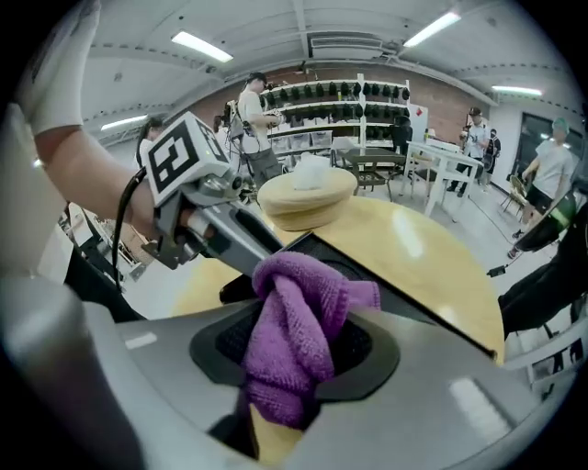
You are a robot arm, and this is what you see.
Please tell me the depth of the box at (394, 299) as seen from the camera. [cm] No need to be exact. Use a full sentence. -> The z-distance from the camera to the box at (394, 299) is 11 centimeters.
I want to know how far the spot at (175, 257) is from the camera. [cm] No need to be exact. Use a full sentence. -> The spot at (175, 257) appears at a camera distance of 13 centimeters.
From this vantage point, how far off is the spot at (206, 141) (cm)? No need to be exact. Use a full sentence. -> The spot at (206, 141) has a depth from the camera of 11 centimeters.
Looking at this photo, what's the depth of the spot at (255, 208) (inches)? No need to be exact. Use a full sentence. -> The spot at (255, 208) appears at a camera distance of 83 inches.
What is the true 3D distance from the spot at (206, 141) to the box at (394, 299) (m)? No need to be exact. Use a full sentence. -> The spot at (206, 141) and the box at (394, 299) are 0.24 meters apart.
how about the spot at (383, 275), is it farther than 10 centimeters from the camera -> yes
